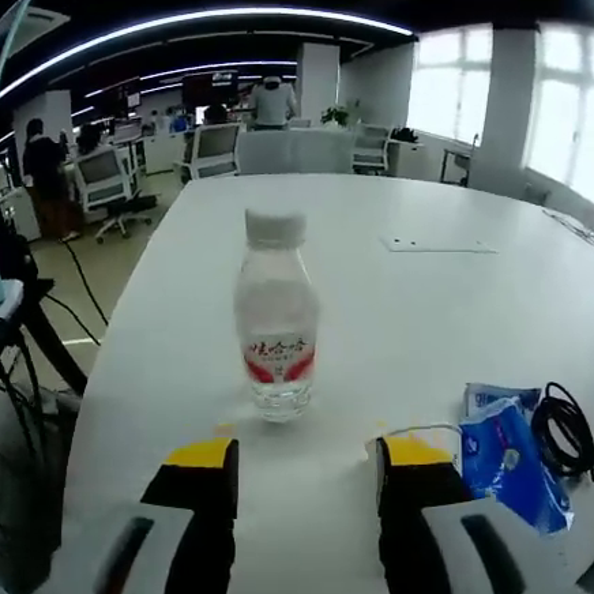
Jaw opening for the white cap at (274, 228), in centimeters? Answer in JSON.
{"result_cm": 2.0}
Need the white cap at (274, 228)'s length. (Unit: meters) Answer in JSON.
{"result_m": 0.028}
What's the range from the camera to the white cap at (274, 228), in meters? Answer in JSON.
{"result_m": 0.134}
